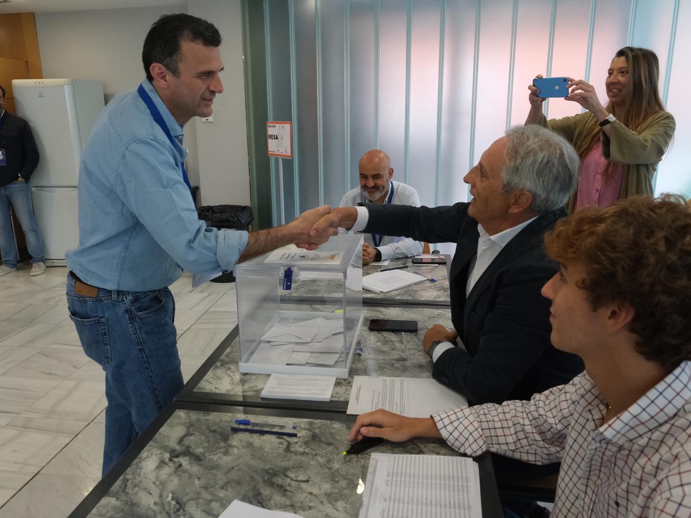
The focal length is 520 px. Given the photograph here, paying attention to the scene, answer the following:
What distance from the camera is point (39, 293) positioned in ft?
15.1

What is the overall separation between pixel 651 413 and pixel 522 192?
717 mm

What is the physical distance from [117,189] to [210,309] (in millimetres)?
2903

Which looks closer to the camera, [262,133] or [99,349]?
[99,349]

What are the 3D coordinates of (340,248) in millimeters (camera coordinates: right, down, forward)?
(-17, -32, 1645)

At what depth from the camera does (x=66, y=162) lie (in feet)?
17.2

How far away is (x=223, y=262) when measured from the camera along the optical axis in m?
1.47

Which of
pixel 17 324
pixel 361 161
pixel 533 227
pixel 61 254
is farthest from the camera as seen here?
pixel 61 254

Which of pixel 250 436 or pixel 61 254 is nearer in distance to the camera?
pixel 250 436

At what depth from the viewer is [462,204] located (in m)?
1.92

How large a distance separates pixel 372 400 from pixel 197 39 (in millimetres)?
1145

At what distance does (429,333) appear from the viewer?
1610mm

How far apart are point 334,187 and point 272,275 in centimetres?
340

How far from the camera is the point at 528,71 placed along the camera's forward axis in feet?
13.1

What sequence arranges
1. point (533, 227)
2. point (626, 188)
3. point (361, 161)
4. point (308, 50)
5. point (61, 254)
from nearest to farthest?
1. point (533, 227)
2. point (626, 188)
3. point (361, 161)
4. point (308, 50)
5. point (61, 254)

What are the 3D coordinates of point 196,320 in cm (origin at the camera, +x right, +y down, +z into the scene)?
(-114, 47, 397)

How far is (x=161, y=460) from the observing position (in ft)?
3.47

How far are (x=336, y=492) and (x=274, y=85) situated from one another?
14.6 ft

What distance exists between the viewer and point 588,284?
85 centimetres

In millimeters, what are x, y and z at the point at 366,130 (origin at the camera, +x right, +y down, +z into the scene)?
(182, -1128, 4598)

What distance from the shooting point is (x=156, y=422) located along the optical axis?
119 centimetres

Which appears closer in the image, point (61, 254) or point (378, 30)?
point (378, 30)

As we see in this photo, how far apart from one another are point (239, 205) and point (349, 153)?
4.26 feet
